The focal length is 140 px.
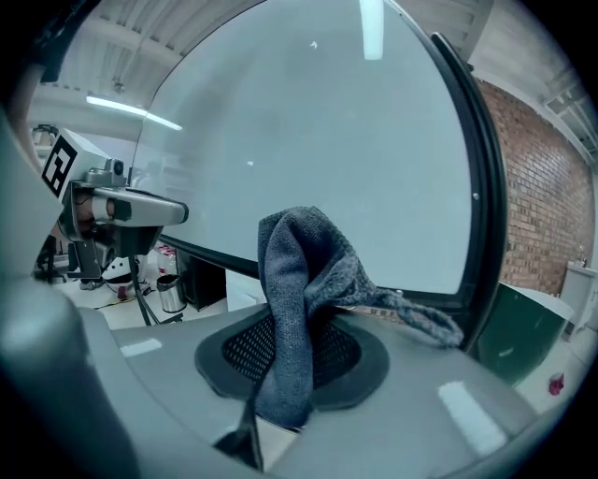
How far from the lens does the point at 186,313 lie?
903mm

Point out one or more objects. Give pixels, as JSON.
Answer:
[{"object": "green bin", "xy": [523, 327]}, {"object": "cloth", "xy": [304, 280]}]
